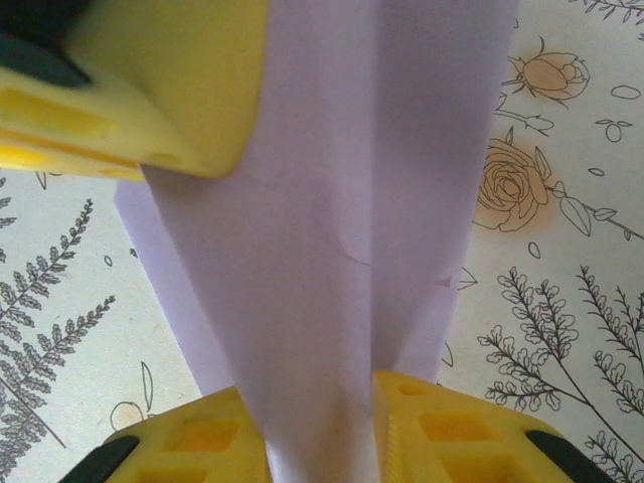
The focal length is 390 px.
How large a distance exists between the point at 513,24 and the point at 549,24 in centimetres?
1.1

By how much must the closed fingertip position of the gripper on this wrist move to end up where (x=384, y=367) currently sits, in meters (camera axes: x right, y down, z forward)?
(0.014, -0.004, 0.003)

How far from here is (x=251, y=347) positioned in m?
0.09

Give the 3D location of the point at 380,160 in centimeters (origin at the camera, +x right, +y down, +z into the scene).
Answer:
(1.5, -2.2, 10.6)

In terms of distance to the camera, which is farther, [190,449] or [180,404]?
[180,404]

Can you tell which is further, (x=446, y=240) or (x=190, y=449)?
(x=446, y=240)

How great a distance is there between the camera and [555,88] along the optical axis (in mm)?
115

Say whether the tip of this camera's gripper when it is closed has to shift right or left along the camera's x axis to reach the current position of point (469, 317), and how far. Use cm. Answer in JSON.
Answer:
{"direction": "right", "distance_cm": 3.6}

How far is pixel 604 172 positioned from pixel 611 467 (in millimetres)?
76

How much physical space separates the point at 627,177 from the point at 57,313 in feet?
0.53

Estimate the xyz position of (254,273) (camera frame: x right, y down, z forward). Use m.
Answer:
(-0.017, 0.008, 0.096)

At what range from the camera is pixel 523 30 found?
11.9cm

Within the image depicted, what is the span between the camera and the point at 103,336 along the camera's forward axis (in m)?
0.10

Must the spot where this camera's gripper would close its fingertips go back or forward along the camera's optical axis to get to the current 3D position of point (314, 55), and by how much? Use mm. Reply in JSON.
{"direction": "forward", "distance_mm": 18}

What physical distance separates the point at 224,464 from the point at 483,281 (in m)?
0.08

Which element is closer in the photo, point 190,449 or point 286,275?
point 190,449

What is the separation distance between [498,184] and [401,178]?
28mm

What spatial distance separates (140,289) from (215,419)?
1.92 inches

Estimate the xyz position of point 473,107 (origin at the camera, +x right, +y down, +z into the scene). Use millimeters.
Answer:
(42, -38, 112)

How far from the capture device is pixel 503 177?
0.11m

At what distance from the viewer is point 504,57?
11.7 cm

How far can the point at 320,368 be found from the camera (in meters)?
0.09

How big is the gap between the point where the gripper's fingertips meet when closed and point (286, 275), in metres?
0.03

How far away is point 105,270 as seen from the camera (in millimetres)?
106

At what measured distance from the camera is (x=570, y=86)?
4.53 inches
